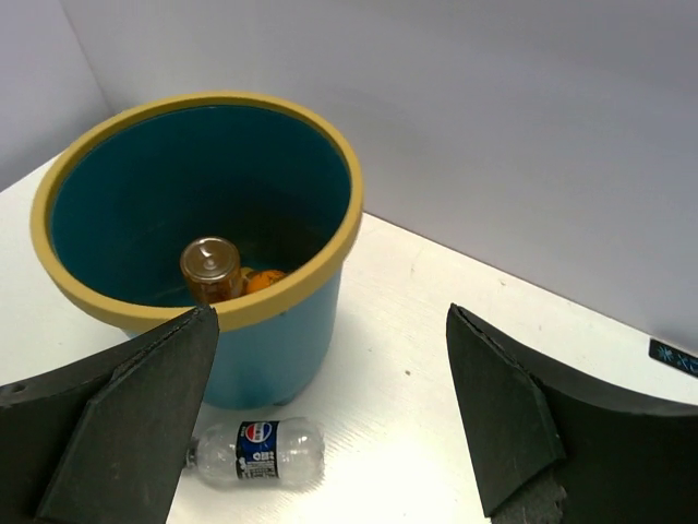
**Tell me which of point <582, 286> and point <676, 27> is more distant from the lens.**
Point <582, 286>.

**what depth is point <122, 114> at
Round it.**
38 cm.

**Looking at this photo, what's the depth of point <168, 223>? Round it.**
46 cm.

